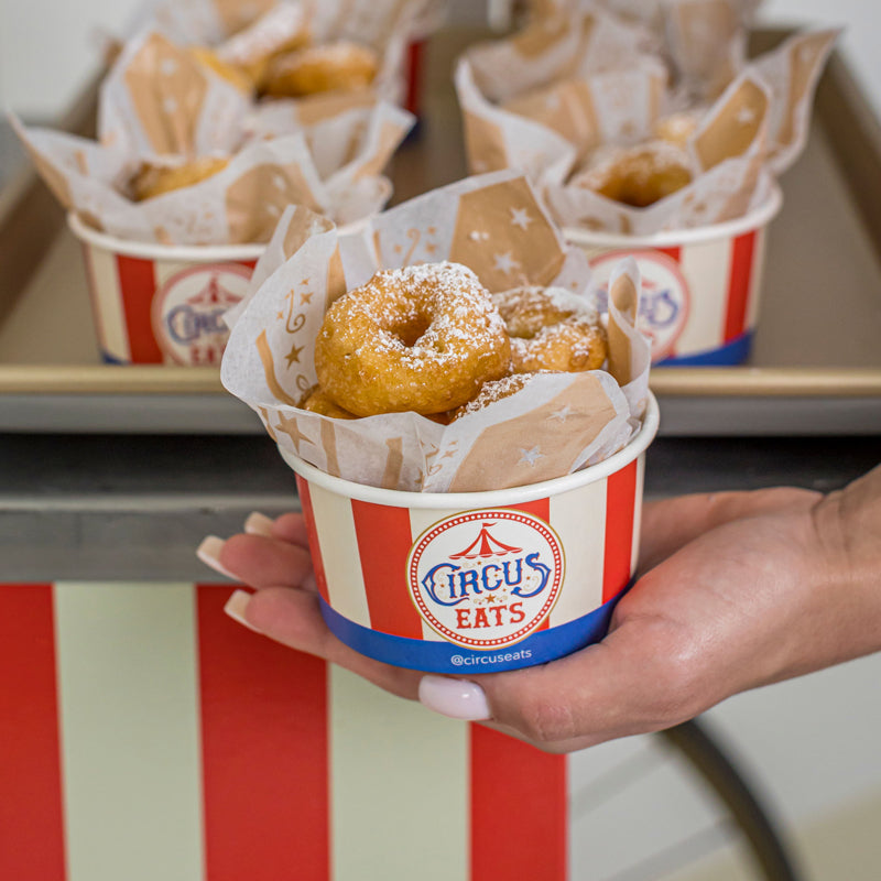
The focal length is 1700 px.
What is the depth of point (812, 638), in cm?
50.5
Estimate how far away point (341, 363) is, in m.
0.437
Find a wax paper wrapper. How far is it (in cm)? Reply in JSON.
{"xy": [413, 438], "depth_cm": 42.6}
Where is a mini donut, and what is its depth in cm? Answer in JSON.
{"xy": [412, 341], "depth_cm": 46.2}
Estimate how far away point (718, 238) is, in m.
0.596
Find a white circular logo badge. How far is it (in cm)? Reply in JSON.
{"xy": [486, 576], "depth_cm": 43.5}
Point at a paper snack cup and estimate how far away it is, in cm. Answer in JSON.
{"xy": [475, 563], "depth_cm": 43.3}
